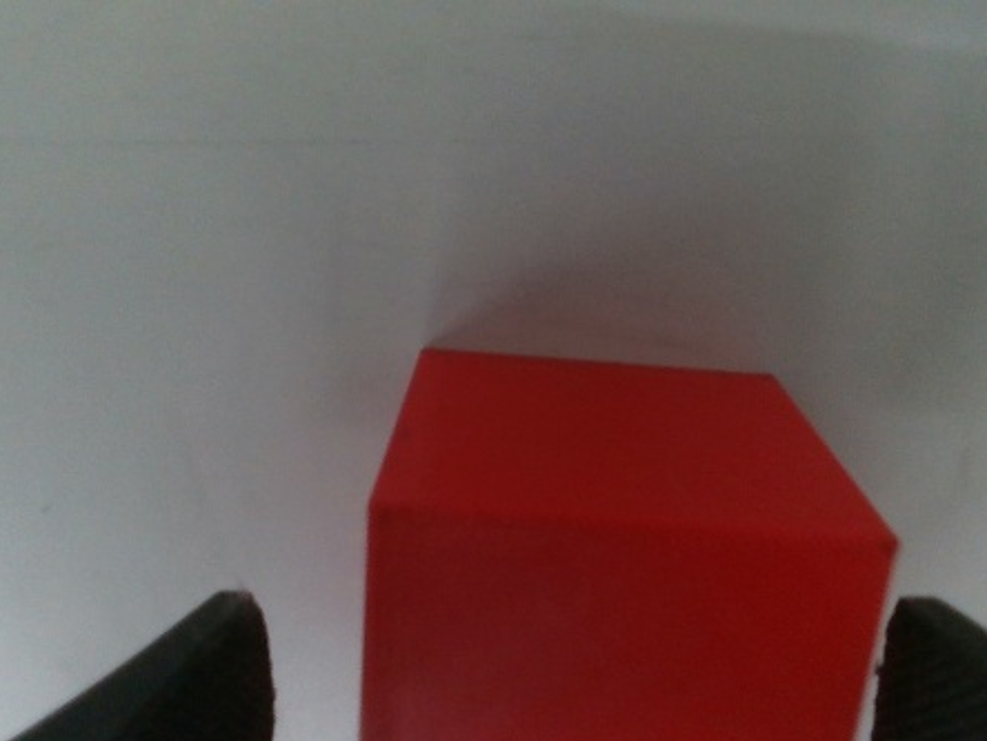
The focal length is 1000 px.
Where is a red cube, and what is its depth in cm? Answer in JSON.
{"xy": [634, 546], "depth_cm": 9.5}
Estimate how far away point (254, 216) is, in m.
0.136
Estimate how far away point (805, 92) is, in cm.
13.2
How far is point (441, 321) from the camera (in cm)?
14.0
